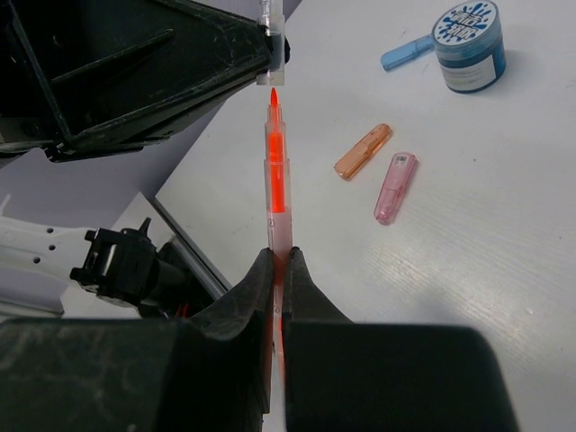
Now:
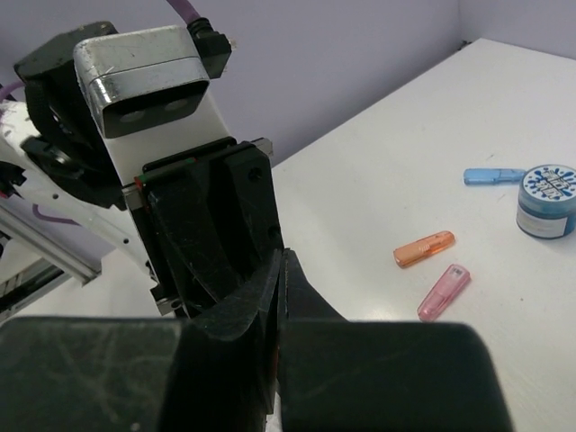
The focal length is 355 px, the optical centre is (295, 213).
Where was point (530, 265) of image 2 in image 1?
[473, 122]
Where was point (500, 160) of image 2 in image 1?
[414, 32]
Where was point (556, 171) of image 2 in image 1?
[464, 9]
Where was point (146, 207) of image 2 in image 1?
moved
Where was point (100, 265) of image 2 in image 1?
[61, 305]
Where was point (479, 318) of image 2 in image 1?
[438, 196]
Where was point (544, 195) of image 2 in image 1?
[459, 39]
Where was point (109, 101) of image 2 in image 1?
out of view
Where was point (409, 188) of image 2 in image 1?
[332, 99]
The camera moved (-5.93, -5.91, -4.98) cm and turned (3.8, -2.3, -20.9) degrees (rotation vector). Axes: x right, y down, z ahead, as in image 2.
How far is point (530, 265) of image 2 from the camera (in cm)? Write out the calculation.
In image 1: (473, 122)
Lens distortion: small
Without the rotation = (473, 122) rotated by (-3.8, 2.3, 20.9) degrees = (506, 217)
Shift in y = 217 - 265 = -48 px
Pixels from centre = 217 - 213 = 4 px
Depth = (focal length * move down - pixels from centre * move ahead) / shift = (355 * (-5.91) - 4 * (-4.98)) / (-48) = (-2098.05 - (-19.92)) / (-48) = -2078.13 / (-48) = 43.3 cm
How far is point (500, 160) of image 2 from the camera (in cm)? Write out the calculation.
In image 1: (414, 32)
Lens distortion: small
Without the rotation = (414, 32) rotated by (-3.8, 2.3, 20.9) degrees = (479, 113)
Shift in y = 113 - 160 = -47 px
Pixels from centre = 113 - 213 = -100 px
Depth = (focal length * move down - pixels from centre * move ahead) / shift = (355 * (-5.91) - (-100) * (-4.98)) / (-47) = (-2098.05 - 498) / (-47) = -2596.05 / (-47) = 55.2 cm
